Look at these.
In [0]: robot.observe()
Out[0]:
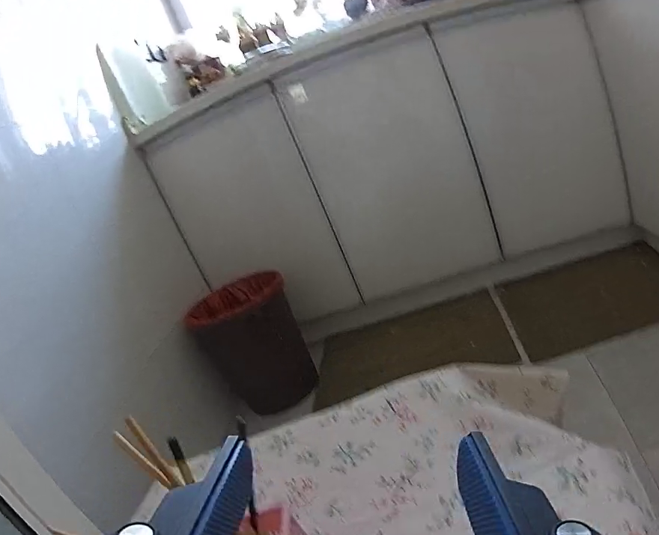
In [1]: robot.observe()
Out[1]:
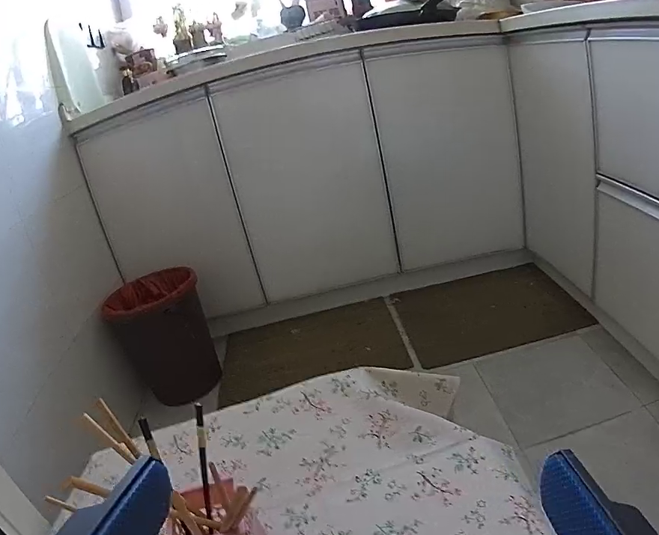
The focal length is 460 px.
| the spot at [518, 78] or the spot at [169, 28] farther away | the spot at [169, 28] |
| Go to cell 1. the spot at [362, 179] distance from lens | 122 cm |
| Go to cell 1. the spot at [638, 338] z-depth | 81 cm |
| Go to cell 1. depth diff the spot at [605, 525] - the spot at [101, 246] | -111 cm |
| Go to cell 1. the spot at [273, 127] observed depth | 115 cm |
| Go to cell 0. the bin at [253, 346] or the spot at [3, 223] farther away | the bin at [253, 346] |
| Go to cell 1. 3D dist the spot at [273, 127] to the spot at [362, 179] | 27 cm |
